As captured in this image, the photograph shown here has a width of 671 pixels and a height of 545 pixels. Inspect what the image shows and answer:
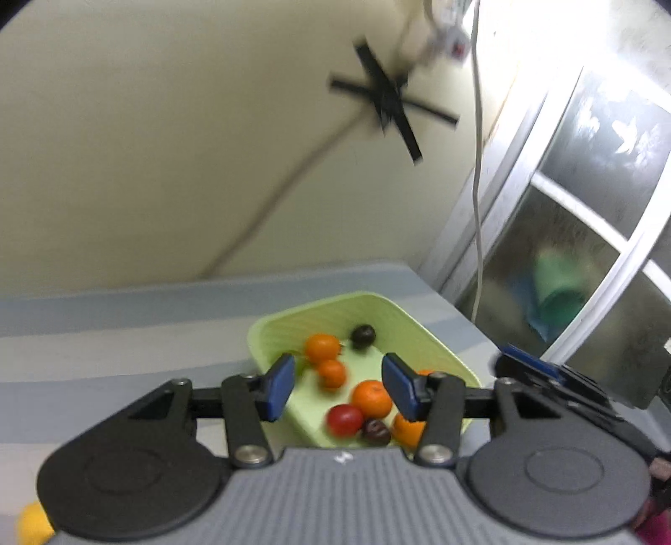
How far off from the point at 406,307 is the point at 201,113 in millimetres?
365

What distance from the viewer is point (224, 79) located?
23.2 centimetres

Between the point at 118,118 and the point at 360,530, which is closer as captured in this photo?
the point at 360,530

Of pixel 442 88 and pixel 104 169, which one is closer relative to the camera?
pixel 104 169

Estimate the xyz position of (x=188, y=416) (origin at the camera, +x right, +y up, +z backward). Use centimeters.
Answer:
(-4.4, -3.7, -7.7)

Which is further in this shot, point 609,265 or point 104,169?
point 609,265

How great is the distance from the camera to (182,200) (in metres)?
0.292

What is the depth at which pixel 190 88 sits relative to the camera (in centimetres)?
22.0

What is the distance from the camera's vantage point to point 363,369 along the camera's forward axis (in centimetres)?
32.5

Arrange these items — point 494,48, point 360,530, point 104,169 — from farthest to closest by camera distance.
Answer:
point 494,48 → point 104,169 → point 360,530

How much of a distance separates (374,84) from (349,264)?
0.940 feet

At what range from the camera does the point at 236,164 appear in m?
0.302

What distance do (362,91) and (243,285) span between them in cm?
28.0

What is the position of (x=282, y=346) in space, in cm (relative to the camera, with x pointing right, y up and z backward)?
(-5.6, -5.6, -28.4)

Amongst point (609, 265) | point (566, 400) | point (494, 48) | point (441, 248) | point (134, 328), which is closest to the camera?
point (566, 400)

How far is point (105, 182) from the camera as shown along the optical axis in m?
0.227

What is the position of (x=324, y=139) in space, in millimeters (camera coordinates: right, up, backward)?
(-21, 172, -339)

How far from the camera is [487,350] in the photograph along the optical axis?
0.424 m

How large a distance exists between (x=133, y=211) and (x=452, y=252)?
552 millimetres

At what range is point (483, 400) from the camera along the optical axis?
91 mm

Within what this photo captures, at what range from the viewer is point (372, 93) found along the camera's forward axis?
1.045ft

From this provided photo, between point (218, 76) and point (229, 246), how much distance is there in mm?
204

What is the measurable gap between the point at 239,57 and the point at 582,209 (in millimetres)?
551
